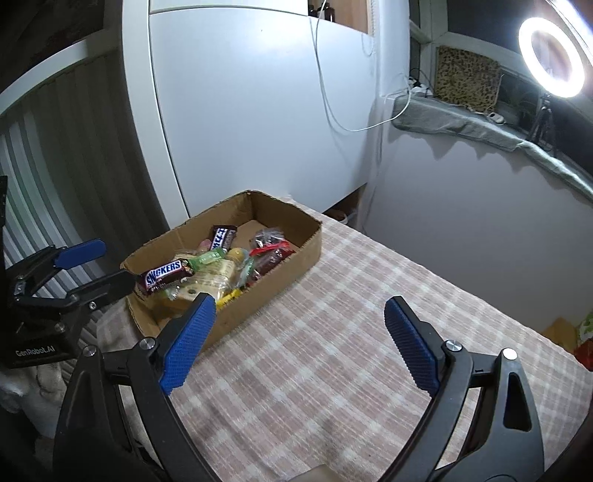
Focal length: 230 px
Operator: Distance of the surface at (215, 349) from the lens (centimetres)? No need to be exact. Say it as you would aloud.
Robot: Twenty-three centimetres
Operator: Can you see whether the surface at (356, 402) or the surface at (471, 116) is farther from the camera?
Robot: The surface at (471, 116)
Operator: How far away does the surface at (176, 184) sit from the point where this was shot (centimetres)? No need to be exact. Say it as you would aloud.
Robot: Twenty-nine centimetres
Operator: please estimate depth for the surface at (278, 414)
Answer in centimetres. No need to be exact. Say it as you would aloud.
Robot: Seventeen centimetres
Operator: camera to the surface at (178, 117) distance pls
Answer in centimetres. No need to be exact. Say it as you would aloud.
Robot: Twenty-six centimetres
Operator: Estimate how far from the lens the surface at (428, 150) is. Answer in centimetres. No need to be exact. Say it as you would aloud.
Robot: Fifty-seven centimetres
